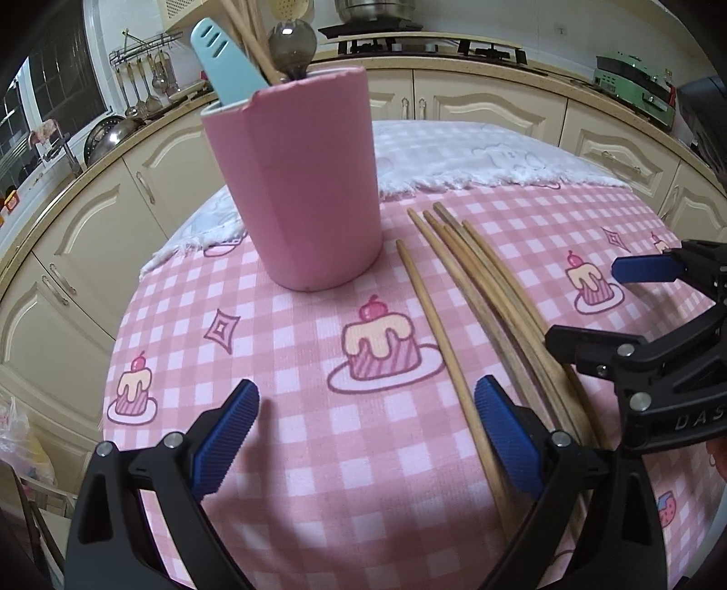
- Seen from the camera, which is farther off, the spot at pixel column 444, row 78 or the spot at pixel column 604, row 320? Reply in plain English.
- The spot at pixel column 444, row 78 is further.
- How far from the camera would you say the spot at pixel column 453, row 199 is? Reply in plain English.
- The camera is 200 millimetres from the spot at pixel column 453, row 199.
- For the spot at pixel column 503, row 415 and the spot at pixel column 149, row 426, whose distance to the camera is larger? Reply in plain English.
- That would be the spot at pixel column 149, row 426.
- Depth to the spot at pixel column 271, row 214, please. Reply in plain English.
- Maybe 115 millimetres.
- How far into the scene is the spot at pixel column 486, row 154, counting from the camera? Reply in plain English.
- I'd say 243 millimetres.
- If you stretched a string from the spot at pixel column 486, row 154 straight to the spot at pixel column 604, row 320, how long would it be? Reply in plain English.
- That's roughly 206 millimetres.
